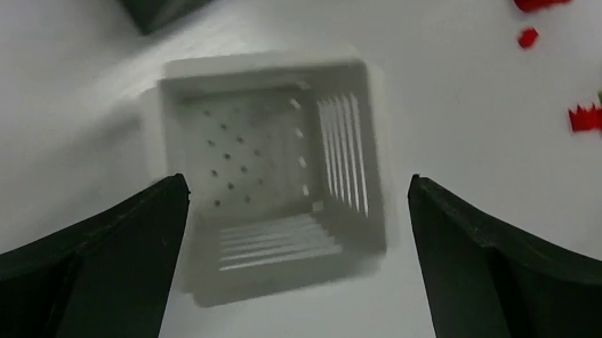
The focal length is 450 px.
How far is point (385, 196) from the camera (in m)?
0.17
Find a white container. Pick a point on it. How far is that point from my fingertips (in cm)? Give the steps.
Where the fingertips would meet: pixel (295, 187), depth ≈ 14.9 cm
White container: pixel (270, 134), depth ≈ 25.5 cm
Ahead = object depth − fingertip depth = 25.5 − 14.9 = 10.6 cm
Right of the fingertips ≈ -1.9 cm
Down from the fingertips ≈ -1.7 cm
Straight-line distance = √(ahead² + right² + down²) = √(10.6² + (-1.9)² + (-1.7)²) = 10.9 cm
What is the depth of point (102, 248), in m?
0.09
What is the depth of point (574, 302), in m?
0.06
